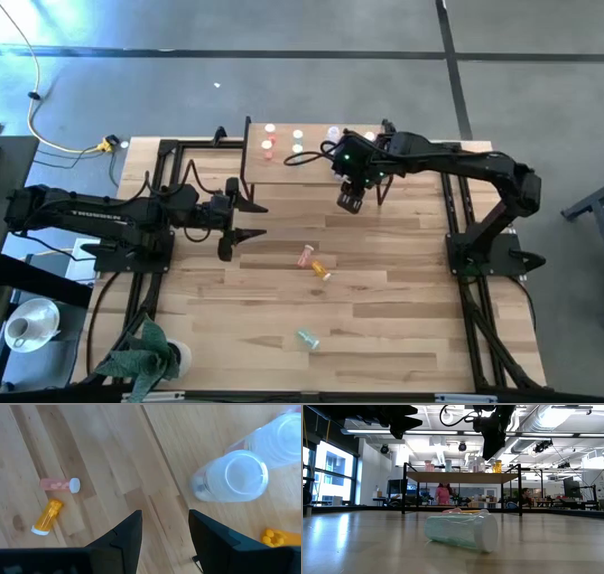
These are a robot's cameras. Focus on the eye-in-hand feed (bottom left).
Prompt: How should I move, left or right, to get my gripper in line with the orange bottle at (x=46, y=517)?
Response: Left

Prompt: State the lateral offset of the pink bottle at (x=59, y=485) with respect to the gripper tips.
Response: Left 184 millimetres

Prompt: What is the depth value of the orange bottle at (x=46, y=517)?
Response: Approx. 266 millimetres

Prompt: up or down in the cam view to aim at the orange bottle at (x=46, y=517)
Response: Down

